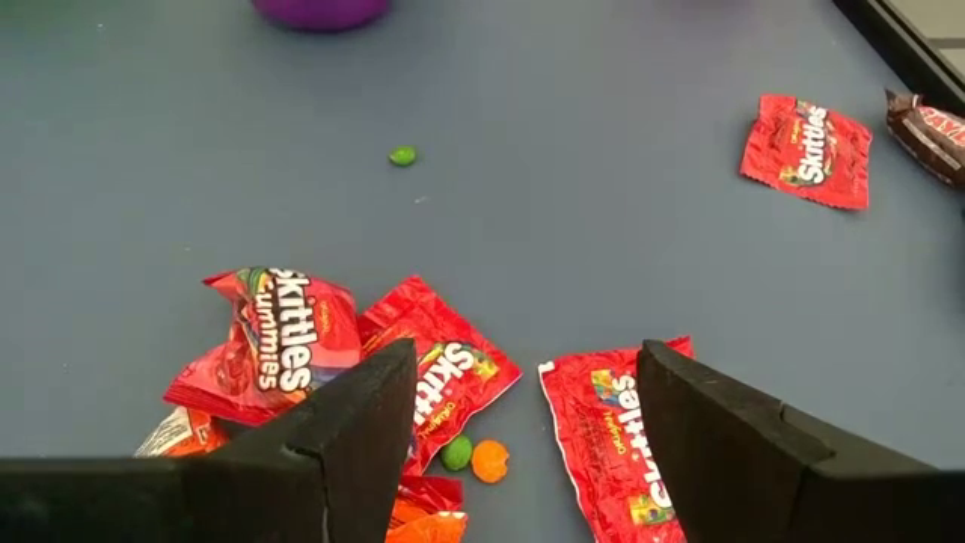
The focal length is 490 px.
Operator: need to line up on the orange candy located at 490,454, how much each way
In mm, please. Roughly is fine. Just the number. Positive means right and down.
Robot: -8, 85
Operator: Teleop check — nudging the hand 30 mm forward, would it still be short of the orange candy located at 490,454? Yes or no?
Robot: yes
